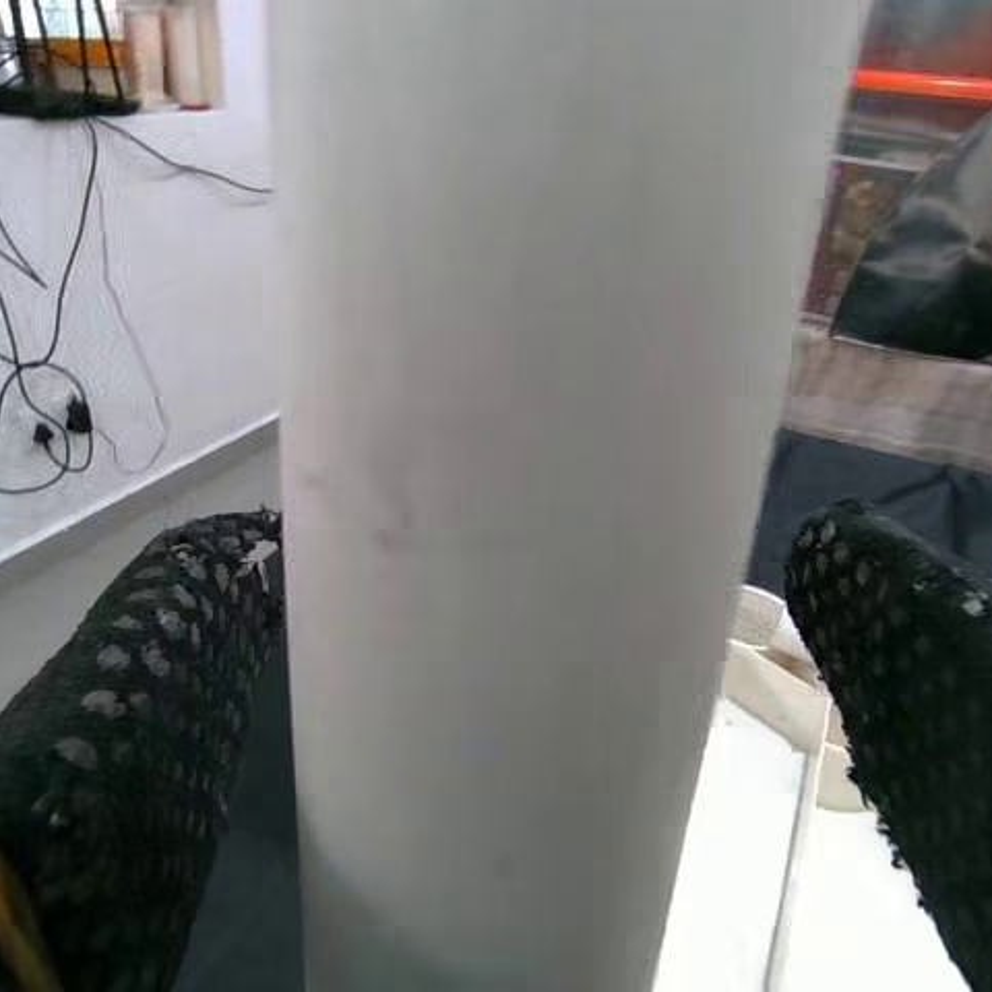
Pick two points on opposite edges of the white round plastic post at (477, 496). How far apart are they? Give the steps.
Physical span ≈ 4.1 cm
Edges: (284, 496), (759, 496)
Span in pixels = 759 − 284 = 475 px
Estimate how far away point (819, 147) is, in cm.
6.4
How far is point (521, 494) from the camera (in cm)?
5.9
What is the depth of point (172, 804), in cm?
6.5
